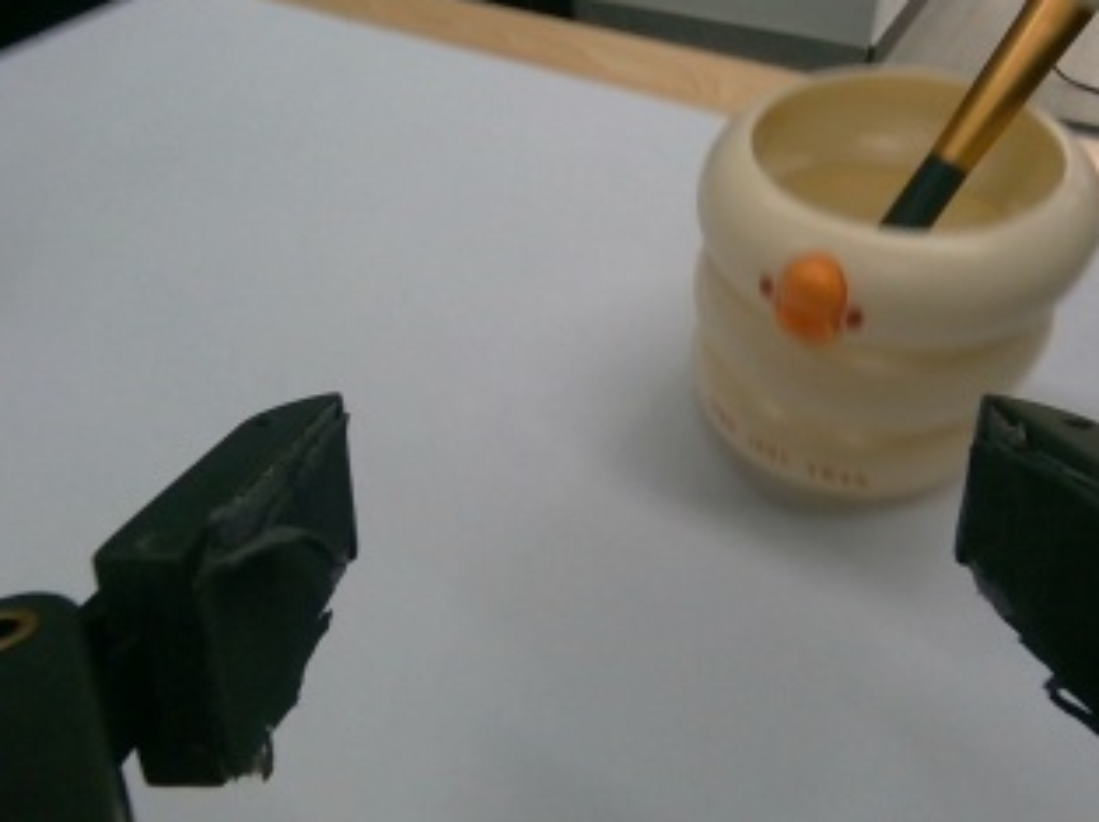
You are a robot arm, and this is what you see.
The cup is approximately 100 mm in width.
The image puts the cup at a depth of 182 mm.
